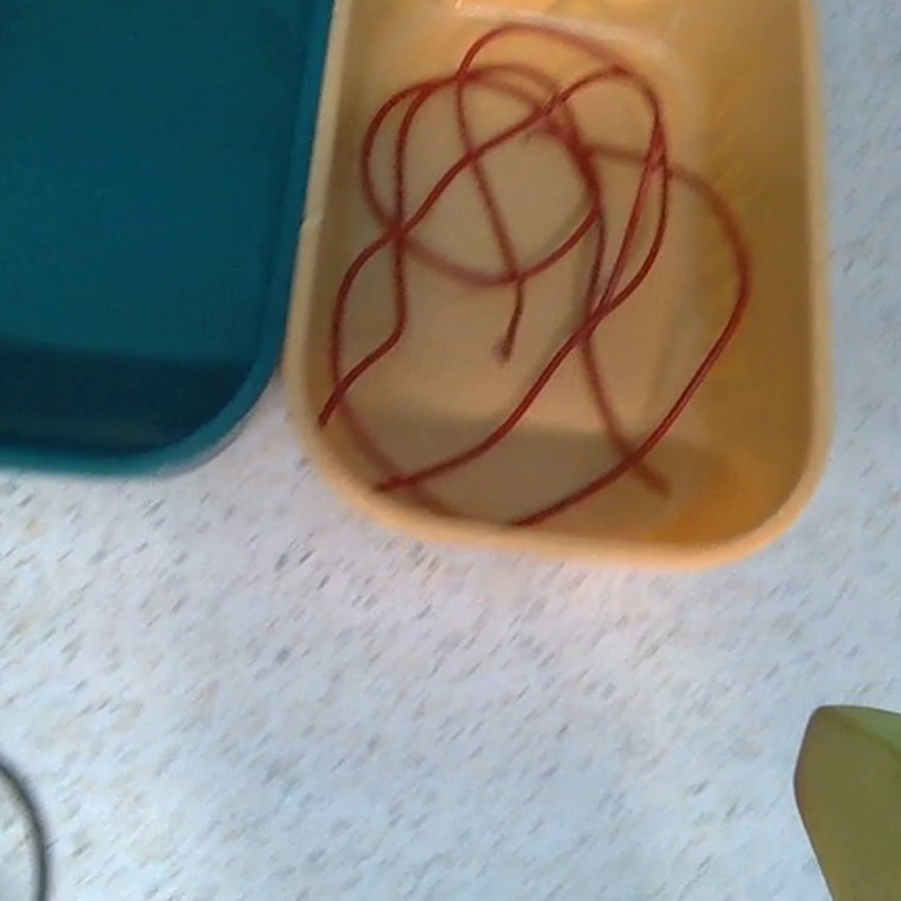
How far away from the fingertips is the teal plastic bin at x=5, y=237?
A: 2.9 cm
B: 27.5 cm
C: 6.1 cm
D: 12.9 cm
B
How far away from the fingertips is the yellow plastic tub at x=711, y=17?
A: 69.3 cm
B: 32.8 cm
B
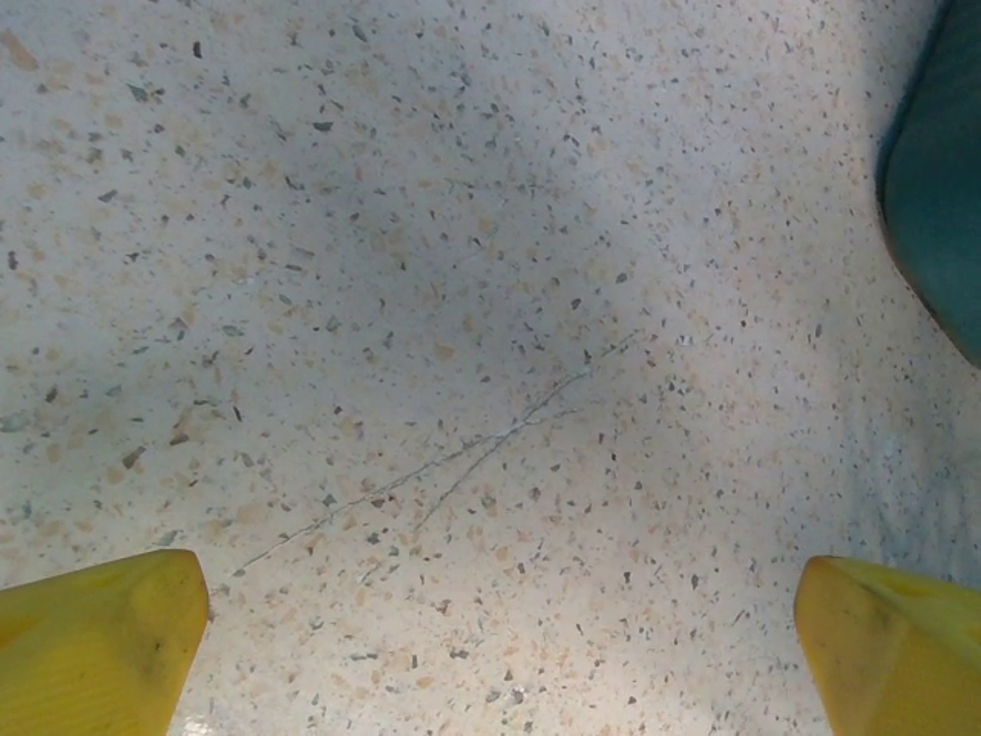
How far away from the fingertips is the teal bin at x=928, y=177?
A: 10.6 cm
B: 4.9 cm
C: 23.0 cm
C
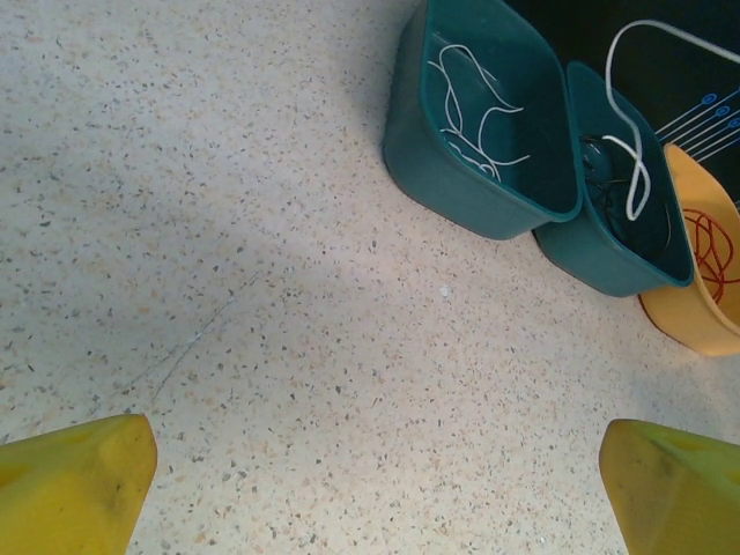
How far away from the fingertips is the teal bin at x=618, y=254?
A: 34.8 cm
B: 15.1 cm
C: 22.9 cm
A
